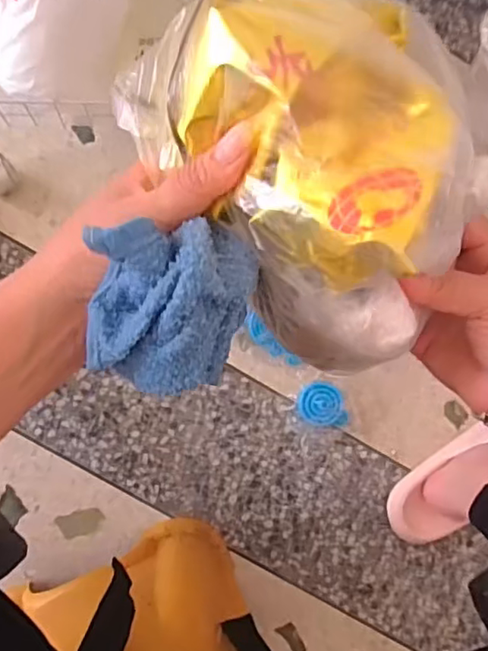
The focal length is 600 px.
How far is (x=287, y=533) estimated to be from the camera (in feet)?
2.396

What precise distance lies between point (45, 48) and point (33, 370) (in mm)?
385

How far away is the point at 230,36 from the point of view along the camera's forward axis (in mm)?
251

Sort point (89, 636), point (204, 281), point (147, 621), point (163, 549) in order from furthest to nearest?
point (163, 549) > point (147, 621) > point (89, 636) > point (204, 281)

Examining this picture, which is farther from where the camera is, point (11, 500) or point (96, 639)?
point (11, 500)

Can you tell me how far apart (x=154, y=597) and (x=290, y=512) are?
0.738 ft

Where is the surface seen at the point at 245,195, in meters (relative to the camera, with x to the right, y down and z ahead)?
(0.000, -0.056, 0.265)

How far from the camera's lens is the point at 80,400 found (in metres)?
0.702

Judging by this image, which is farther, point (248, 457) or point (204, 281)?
point (248, 457)

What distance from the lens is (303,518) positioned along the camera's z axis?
73.6 centimetres

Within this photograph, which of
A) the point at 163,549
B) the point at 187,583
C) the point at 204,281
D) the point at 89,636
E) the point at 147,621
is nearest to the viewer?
the point at 204,281

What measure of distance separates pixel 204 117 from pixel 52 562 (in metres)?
0.586

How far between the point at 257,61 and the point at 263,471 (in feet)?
1.845

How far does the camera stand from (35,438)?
27.18 inches

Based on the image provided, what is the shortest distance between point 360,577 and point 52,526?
1.262ft

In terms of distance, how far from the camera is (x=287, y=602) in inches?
28.69

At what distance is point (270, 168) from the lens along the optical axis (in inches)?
10.13

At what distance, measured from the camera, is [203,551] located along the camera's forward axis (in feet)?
2.216

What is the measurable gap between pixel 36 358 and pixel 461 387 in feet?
0.720

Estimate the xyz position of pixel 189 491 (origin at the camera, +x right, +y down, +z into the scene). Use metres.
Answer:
(-0.067, 0.202, 0.713)

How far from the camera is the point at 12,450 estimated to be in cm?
68.5

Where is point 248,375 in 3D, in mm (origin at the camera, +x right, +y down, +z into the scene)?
(5, 63, 737)

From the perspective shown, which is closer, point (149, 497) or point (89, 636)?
point (89, 636)
